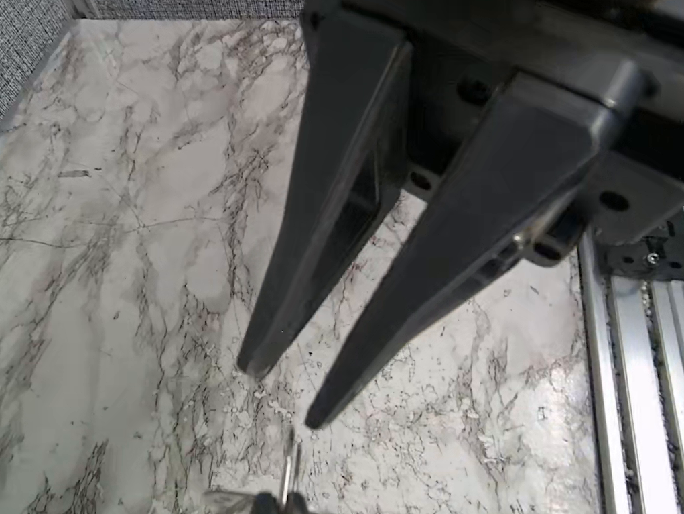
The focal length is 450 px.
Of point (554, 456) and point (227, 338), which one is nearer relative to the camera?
point (554, 456)

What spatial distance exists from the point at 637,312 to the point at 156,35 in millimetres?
668

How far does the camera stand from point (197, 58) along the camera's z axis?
24.10 inches

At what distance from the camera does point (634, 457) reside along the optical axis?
0.364 metres

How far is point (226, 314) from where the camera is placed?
0.419 m

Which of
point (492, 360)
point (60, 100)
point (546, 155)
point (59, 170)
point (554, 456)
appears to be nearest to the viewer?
point (546, 155)

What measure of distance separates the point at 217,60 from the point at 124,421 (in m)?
0.458

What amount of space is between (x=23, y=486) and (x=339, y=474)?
10.57 inches

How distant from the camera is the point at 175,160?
517 millimetres

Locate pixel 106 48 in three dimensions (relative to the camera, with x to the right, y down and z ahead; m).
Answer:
(-0.357, -0.293, 0.634)

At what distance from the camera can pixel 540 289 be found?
429mm

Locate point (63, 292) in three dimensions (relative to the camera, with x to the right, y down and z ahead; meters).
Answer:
(-0.294, 0.036, 0.433)

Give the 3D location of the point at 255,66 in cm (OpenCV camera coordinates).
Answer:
(-11.8, -23.8, 59.4)

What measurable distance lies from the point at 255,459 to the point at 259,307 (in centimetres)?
29.6

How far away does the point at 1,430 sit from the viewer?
1.197ft

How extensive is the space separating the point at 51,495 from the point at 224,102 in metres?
0.444

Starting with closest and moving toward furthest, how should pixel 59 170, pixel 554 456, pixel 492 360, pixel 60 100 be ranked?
1. pixel 554 456
2. pixel 492 360
3. pixel 59 170
4. pixel 60 100

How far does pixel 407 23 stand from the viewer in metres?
0.100

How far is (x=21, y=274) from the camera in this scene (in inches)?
17.54

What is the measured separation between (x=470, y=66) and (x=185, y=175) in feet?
1.512

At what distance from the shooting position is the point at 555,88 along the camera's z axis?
0.300 ft

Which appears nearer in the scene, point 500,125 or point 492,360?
point 500,125
